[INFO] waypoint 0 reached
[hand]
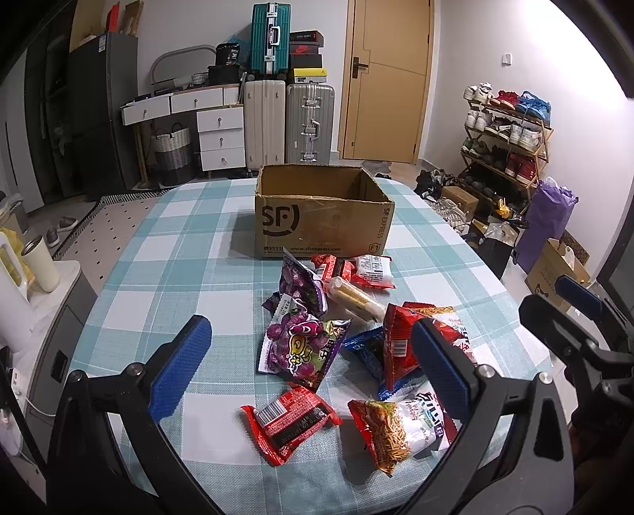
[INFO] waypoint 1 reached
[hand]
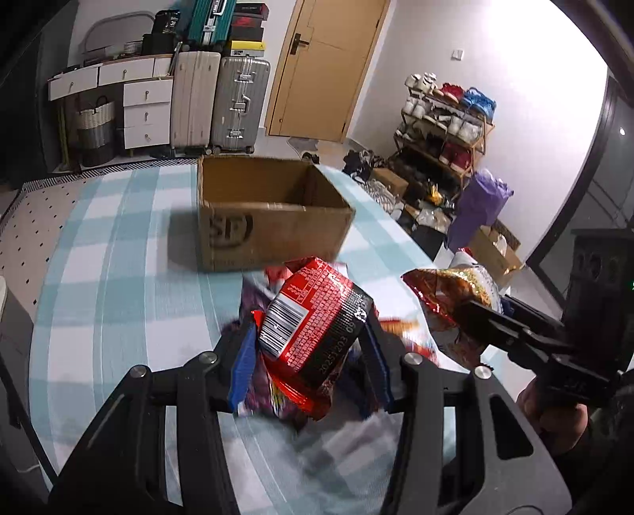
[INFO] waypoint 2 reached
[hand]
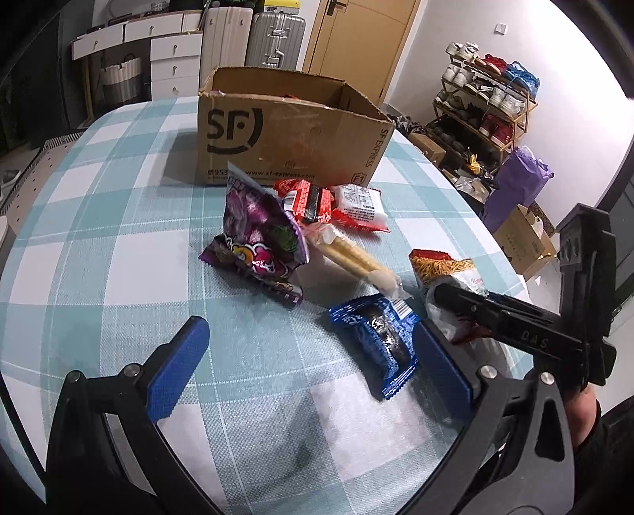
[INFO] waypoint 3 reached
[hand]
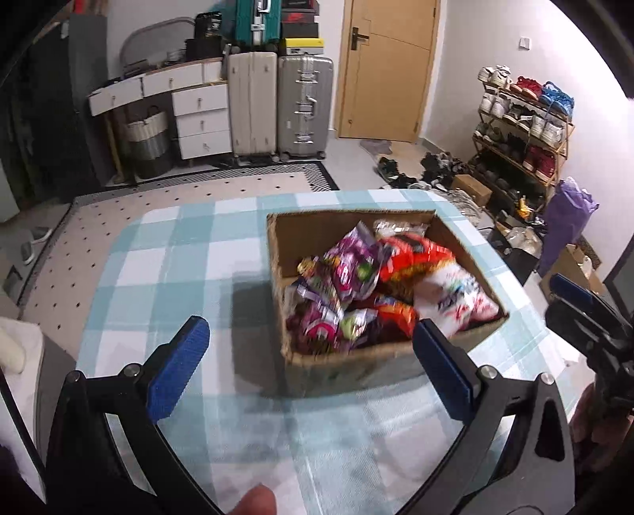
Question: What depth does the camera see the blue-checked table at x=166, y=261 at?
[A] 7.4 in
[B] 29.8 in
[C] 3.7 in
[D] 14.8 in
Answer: [D] 14.8 in

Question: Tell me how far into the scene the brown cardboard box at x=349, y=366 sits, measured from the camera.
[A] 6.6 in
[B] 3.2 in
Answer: [A] 6.6 in

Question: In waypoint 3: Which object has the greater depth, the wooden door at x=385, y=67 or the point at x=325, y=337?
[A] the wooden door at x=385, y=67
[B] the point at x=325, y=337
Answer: [A] the wooden door at x=385, y=67

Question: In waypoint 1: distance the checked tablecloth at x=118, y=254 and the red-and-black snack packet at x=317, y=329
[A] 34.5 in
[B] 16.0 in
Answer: [B] 16.0 in

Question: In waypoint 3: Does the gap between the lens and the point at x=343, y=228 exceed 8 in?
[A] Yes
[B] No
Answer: [A] Yes

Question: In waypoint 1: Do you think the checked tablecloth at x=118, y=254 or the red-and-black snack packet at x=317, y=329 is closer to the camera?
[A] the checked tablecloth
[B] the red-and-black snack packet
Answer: [B] the red-and-black snack packet

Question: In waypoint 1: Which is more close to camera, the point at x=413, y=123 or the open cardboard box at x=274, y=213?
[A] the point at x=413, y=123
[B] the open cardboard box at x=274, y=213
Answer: [B] the open cardboard box at x=274, y=213

